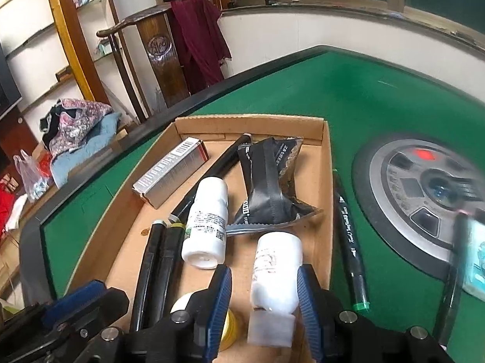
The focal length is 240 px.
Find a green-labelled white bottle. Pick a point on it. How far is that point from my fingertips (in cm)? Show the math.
Where the fingertips would meet: pixel (265, 278), depth ~ 12.9 cm
Green-labelled white bottle: pixel (205, 225), depth ~ 17.3 cm
Forward = object depth - fingertip depth = 17.3 - 12.9 = 4.4 cm
Right of the fingertips ~ -4.3 cm
Down from the fingertips ~ -2.7 cm
Total distance = sqrt(forward**2 + right**2 + down**2) = sqrt(4.4**2 + (-4.3)**2 + (-2.7)**2) = 6.7 cm
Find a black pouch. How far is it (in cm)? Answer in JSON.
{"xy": [271, 186], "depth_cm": 17.8}
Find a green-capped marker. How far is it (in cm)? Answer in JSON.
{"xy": [349, 236], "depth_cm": 18.1}
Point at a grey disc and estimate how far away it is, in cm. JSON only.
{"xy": [423, 190], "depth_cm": 21.8}
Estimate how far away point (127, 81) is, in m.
0.769
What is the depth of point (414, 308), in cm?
14.9
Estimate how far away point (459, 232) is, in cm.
17.0
